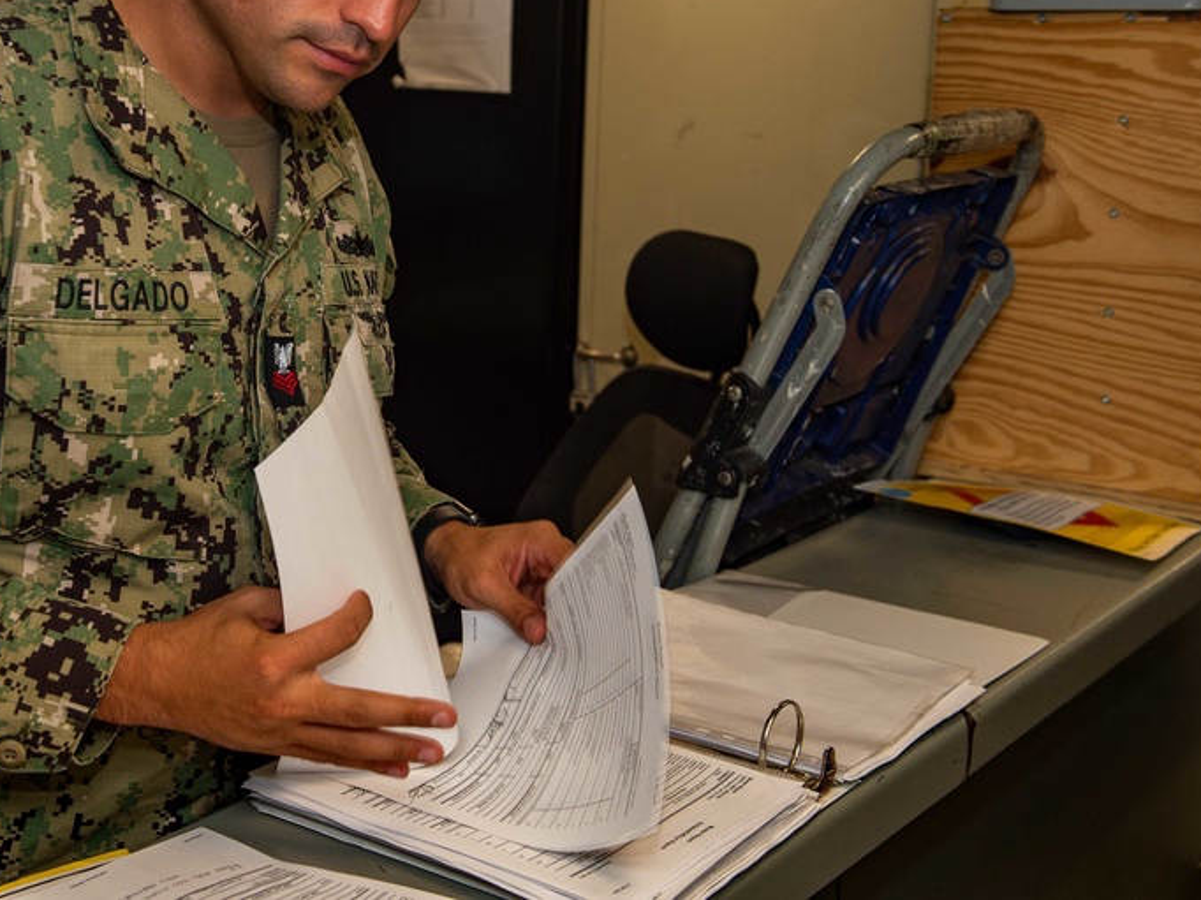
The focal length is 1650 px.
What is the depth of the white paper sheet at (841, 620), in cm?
145.5
